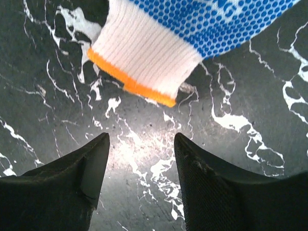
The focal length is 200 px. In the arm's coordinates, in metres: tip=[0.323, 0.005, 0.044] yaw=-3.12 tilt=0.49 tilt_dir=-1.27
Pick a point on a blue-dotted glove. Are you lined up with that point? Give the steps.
Blue-dotted glove: pixel (211, 16)
Spot straight below the gripper: (147, 119)
Error right in the picture ≈ 0.042 m
Error up in the picture ≈ 0.083 m
Picture right, in the arm's axes = (cos(yaw), sin(yaw)) = (cos(-3.12), sin(-3.12)) = (-1.000, -0.022)
Picture up, in the arm's axes = (-sin(yaw), cos(yaw)) = (0.022, -1.000)
Move = error right × picture right + error up × picture up = 0.042 × (-1.000, -0.022) + 0.083 × (0.022, -1.000) = (-0.040, -0.084) m
New position = tip + move = (0.323, 0.005) + (-0.040, -0.084) = (0.283, -0.079) m
Length of the move = √((-0.040)² + (-0.084)²) = 0.093 m
Lined up (within 0.02 m)? 0.093 ≥ 0.02, so no
